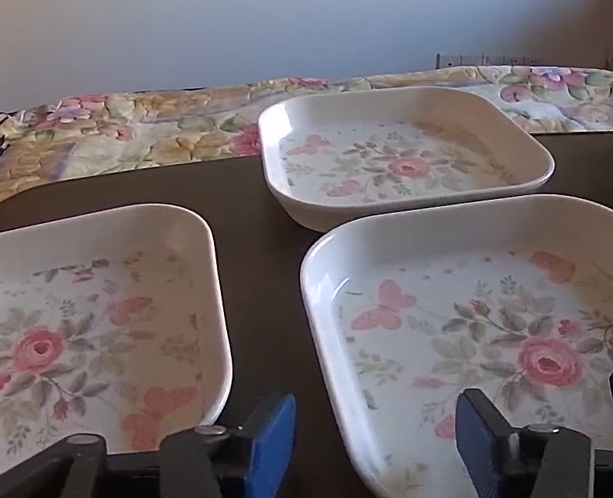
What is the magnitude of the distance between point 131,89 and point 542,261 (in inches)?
76.39

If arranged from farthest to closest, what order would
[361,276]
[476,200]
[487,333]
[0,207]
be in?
[0,207] > [476,200] > [361,276] > [487,333]

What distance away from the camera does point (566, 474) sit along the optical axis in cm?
7.7

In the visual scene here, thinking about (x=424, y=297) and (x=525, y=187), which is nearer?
(x=424, y=297)

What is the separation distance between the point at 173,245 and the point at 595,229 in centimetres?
18.2

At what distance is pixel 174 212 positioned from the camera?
0.816 feet

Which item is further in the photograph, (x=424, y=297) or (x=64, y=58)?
(x=64, y=58)

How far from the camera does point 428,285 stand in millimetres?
215

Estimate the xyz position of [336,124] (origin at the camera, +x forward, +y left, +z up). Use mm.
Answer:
(364, -18, 79)

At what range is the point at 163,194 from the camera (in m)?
0.315

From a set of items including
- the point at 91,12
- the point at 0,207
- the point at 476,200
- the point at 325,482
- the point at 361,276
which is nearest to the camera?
the point at 325,482

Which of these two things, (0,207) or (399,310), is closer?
(399,310)

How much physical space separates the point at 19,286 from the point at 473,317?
0.197 m

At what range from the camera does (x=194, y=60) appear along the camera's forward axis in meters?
1.906

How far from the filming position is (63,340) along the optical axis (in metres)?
0.213

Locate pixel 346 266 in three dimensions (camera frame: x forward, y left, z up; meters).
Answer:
(0.219, -0.015, -0.006)

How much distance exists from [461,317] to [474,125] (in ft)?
0.604

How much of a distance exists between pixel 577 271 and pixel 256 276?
135 mm

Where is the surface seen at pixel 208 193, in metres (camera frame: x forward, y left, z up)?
(0.312, 0.054, 0.030)

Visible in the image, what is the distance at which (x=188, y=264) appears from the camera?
0.243m

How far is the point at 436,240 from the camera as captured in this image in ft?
0.744

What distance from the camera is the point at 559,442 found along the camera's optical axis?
89 millimetres

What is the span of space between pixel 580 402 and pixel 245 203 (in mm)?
194
